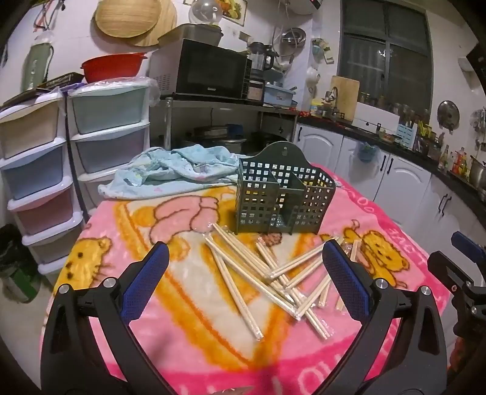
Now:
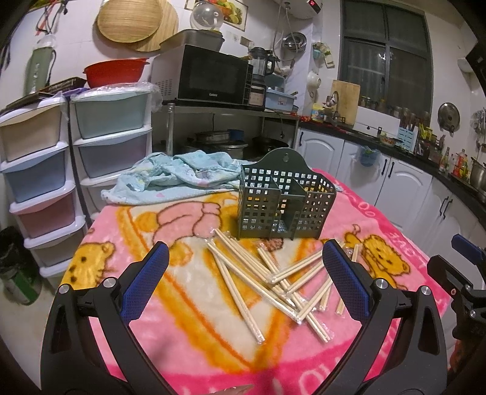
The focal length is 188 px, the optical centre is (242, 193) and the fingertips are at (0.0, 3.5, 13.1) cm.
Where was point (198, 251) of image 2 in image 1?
[195, 246]
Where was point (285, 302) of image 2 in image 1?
[284, 298]
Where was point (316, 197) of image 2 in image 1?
[315, 192]
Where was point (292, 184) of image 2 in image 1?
[290, 178]
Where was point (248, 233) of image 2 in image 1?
[247, 227]
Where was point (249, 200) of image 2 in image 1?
[247, 194]
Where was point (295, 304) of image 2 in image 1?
[294, 300]
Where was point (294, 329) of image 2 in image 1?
[293, 326]
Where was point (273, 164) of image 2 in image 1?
[272, 158]
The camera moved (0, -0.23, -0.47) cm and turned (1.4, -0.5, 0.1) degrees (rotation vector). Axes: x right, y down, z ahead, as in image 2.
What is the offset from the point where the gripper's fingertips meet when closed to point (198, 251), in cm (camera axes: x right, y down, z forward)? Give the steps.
Same point in image 1: (195, 246)
Lens distortion: small
Corrected for the turn = (195, 246) rotated by (-1.4, 0.5, -0.1) degrees = (197, 251)
Parallax in x = 197 − 198 = -1 px, too small to triangulate
Depth by eye ≈ 29.7 cm
Right of the camera ≈ -7.4 cm
Down from the camera ≈ 9.6 cm
Offset = (right, down, depth) − fingertips = (-7.4, 9.6, 29.7) − (0.0, 3.5, 13.1) = (-7.4, 6.1, 16.6) cm
Would the fingertips close on that exact spot? no
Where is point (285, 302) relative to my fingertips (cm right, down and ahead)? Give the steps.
Same point in image 1: (284, 298)
Lens distortion: too large to triangulate
Depth by eye ≈ 22.4 cm
Right of the camera ≈ 5.9 cm
Down from the camera ≈ 15.1 cm
Offset = (right, down, depth) − fingertips = (5.9, 15.1, 22.4) − (0.0, 3.5, 13.1) = (5.9, 11.6, 9.3) cm
Would the fingertips close on that exact spot? no
